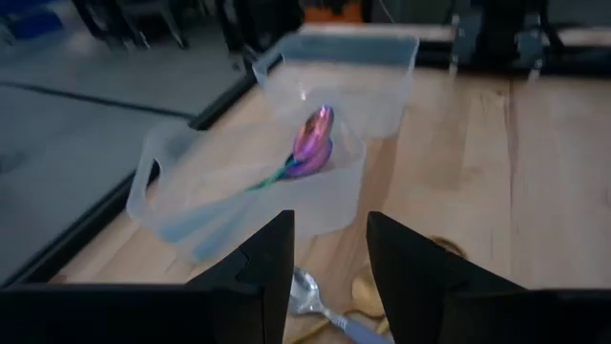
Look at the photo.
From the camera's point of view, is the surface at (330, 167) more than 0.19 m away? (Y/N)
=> Y
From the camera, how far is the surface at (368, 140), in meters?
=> Its depth is about 0.391 m.
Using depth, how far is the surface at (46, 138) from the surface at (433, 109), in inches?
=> I'd say 107.9 in.
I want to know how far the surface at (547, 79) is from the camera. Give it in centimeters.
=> 44.4 cm or so.
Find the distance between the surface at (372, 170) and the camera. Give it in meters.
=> It's 0.351 m away.
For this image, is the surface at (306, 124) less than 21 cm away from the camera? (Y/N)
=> N
